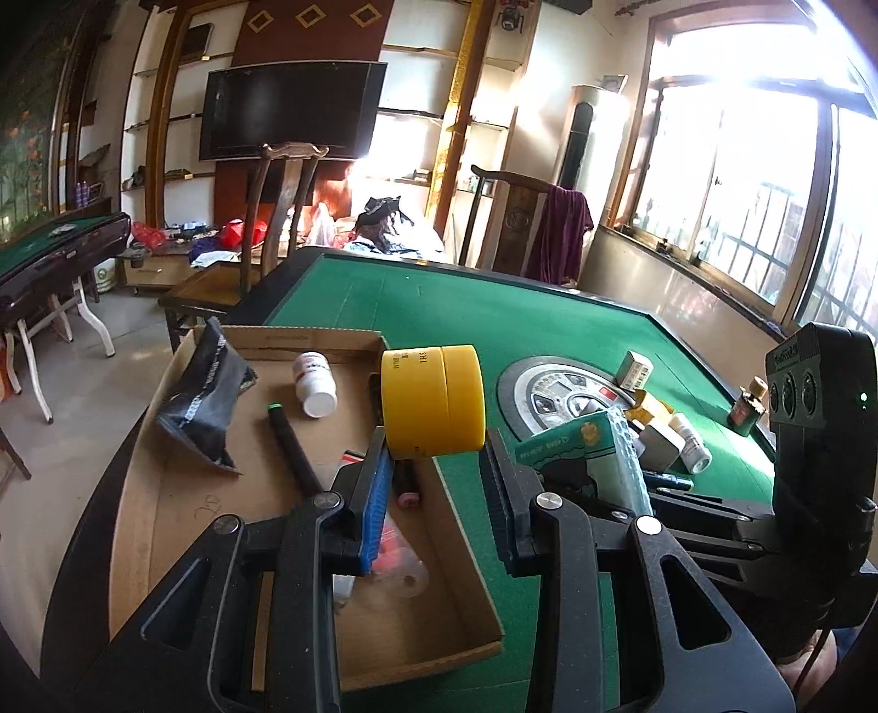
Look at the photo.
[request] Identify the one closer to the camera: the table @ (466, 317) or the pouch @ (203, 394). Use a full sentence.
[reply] Of the table @ (466, 317) and the pouch @ (203, 394), the camera is closer to the pouch.
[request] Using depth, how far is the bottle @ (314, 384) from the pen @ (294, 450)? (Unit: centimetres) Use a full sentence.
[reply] distance from the bottle @ (314, 384) to the pen @ (294, 450) is roughly 5.7 cm
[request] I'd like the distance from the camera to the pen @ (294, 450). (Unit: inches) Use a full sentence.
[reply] The depth of the pen @ (294, 450) is 8.5 in.
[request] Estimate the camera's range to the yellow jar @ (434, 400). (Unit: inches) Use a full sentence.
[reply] The depth of the yellow jar @ (434, 400) is 3.9 in.
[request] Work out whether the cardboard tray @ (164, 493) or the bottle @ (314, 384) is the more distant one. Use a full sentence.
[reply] Between the cardboard tray @ (164, 493) and the bottle @ (314, 384), the one lying at greater depth is the bottle.
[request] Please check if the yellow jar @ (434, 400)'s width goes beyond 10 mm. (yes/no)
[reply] Yes.
